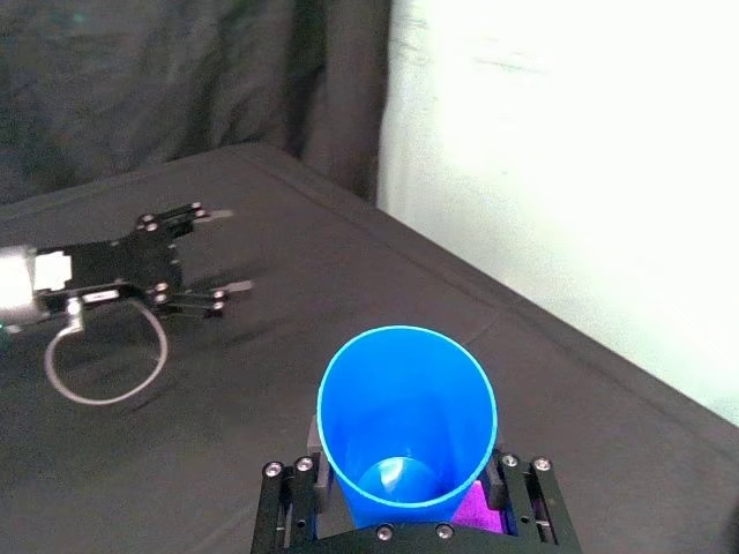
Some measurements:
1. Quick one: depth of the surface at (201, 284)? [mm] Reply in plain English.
Measured from the camera, the surface at (201, 284) is 526 mm away.
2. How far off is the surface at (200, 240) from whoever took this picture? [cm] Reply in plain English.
The distance from the camera to the surface at (200, 240) is 59.5 cm.
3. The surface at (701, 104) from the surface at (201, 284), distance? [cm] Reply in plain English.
The 3D distance between the surface at (701, 104) and the surface at (201, 284) comes to 63.0 cm.
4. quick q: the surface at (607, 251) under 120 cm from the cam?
yes
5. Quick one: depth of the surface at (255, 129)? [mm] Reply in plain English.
From the viewpoint of this photo, the surface at (255, 129) is 824 mm away.
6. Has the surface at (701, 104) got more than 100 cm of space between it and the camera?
no
